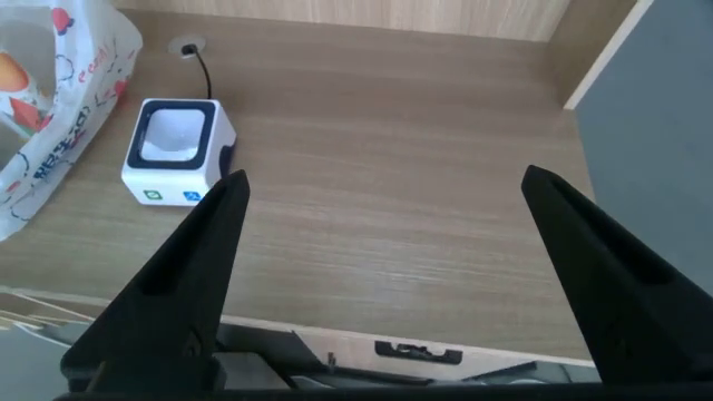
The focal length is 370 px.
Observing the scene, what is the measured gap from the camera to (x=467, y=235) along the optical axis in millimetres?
419

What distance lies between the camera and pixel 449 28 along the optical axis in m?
0.584

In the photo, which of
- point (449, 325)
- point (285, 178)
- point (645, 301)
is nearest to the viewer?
point (645, 301)

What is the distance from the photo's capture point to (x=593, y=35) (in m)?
0.462

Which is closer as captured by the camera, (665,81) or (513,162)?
(513,162)

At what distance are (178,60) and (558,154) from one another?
57.2 centimetres

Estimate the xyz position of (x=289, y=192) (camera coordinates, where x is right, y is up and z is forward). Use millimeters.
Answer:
(-82, 8, 441)

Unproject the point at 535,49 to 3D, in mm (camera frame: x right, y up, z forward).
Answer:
(289, 241, 583)

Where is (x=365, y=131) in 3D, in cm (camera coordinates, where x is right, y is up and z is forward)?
(1.3, 9.0, 49.1)

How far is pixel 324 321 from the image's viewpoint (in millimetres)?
367

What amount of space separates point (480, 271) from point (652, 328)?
344mm

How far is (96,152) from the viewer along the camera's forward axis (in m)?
0.468

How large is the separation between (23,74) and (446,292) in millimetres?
543

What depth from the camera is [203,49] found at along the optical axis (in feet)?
1.879

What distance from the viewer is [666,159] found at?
144.3 cm

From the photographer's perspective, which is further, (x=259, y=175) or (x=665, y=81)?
(x=665, y=81)

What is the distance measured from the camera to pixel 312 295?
0.380 metres

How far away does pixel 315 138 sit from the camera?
0.483m

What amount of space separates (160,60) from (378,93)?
0.342m

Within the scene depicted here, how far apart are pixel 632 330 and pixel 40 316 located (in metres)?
1.364

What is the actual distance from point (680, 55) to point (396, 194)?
216.5 cm

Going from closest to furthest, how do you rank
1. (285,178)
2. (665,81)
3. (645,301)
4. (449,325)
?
(645,301), (449,325), (285,178), (665,81)
